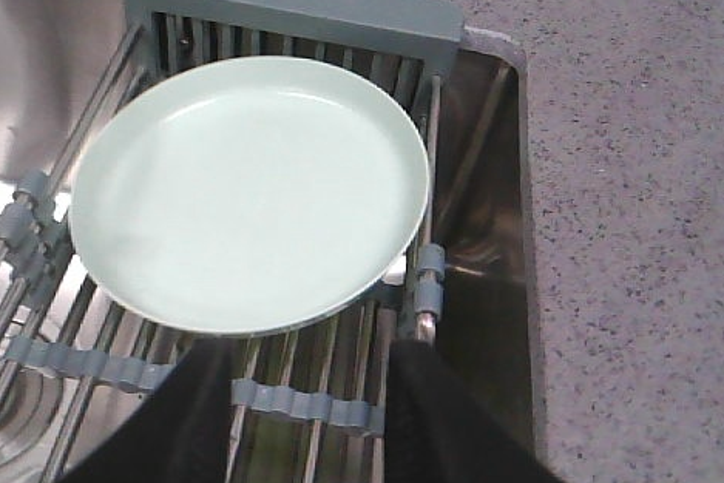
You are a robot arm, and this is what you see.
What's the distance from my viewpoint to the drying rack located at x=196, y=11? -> Estimated at 441 millimeters.
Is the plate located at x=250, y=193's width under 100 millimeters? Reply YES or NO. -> NO.
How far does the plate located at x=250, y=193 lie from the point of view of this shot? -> 408 millimeters from the camera.
